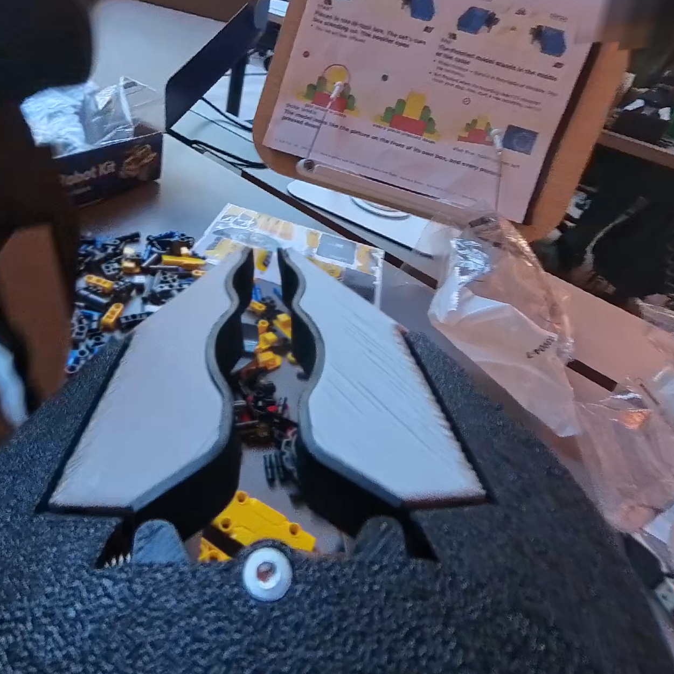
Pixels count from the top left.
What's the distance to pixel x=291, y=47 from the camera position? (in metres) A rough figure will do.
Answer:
0.43 metres.
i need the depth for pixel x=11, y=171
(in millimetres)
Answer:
Looks like 135 millimetres.
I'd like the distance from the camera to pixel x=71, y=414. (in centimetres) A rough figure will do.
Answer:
Around 7 centimetres.
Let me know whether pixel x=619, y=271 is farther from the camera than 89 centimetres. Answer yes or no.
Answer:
yes
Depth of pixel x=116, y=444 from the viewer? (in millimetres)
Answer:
68 millimetres, roughly.
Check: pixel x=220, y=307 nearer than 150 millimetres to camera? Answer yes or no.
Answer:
yes
